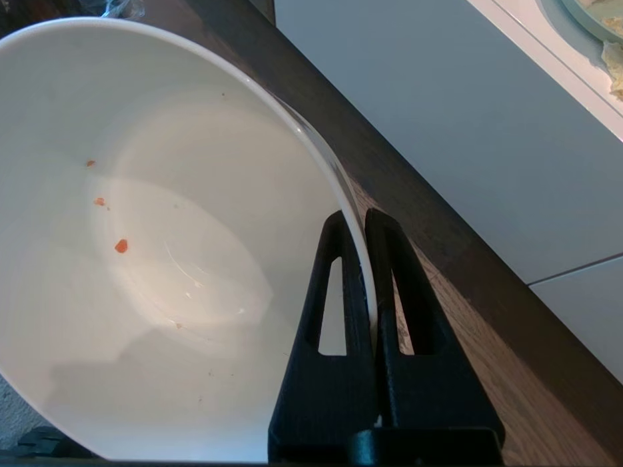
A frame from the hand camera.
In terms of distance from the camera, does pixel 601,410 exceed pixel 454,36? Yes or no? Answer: Yes.
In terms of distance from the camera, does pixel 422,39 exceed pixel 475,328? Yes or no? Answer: No.
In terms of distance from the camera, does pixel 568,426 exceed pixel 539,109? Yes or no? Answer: Yes.
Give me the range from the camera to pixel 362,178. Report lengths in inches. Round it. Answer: I'd estimate 31 in.
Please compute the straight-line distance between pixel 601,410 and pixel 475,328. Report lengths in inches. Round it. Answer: Looks like 9 in.
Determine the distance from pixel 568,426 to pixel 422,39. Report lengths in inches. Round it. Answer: Looks like 25 in.
